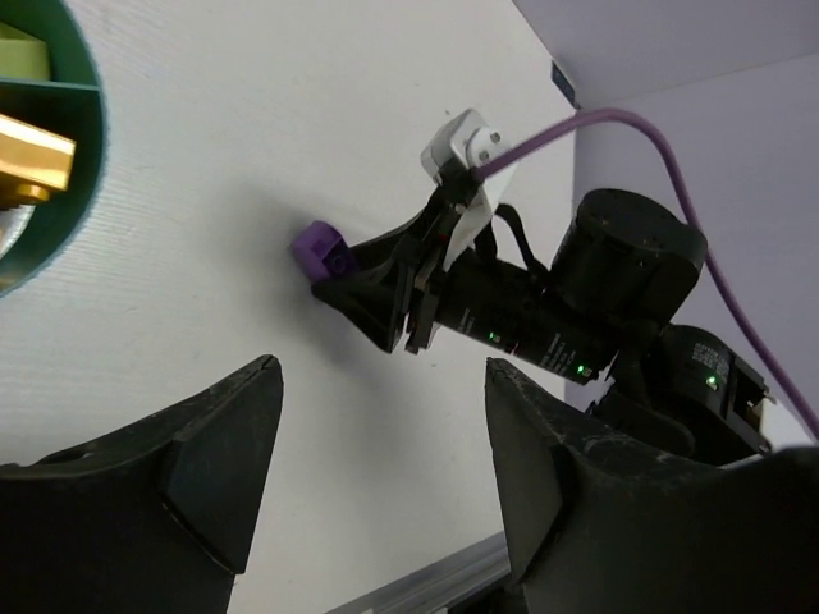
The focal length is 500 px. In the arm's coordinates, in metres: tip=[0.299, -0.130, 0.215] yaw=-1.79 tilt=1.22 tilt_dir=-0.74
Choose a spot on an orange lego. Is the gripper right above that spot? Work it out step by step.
Orange lego: at (32, 151)
Going straight down, the gripper lands at: (90, 355)
Offset right in the image ≈ -0.058 m
Offset up in the image ≈ 0.073 m
Image right, in the arm's axes = (cos(yaw), sin(yaw)) = (cos(-1.79), sin(-1.79)) = (-0.217, -0.976)
Image up, in the arm's axes = (-sin(yaw), cos(yaw)) = (0.976, -0.217)
Move = offset right * image right + offset up * image up = -0.058 * (-0.217, -0.976) + 0.073 * (0.976, -0.217) = (0.084, 0.041) m
New position = tip + move = (0.299, -0.130) + (0.084, 0.041) = (0.383, -0.089) m
Length of the move = sqrt(0.084^2 + 0.041^2) = 0.093 m
Lined up (within 0.02 m)? 0.093 >= 0.02, so no
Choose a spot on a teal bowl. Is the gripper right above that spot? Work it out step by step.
Teal bowl: at (79, 166)
Going straight down, the gripper lands at: (90, 355)
Offset right in the image ≈ -0.041 m
Offset up in the image ≈ 0.074 m
Image right, in the arm's axes = (cos(yaw), sin(yaw)) = (cos(-1.79), sin(-1.79)) = (-0.217, -0.976)
Image up, in the arm's axes = (-sin(yaw), cos(yaw)) = (0.976, -0.217)
Move = offset right * image right + offset up * image up = -0.041 * (-0.217, -0.976) + 0.074 * (0.976, -0.217) = (0.081, 0.024) m
New position = tip + move = (0.299, -0.130) + (0.081, 0.024) = (0.380, -0.106) m
Length of the move = sqrt(0.081^2 + 0.024^2) = 0.084 m
Lined up (within 0.02 m)? 0.084 >= 0.02, so no
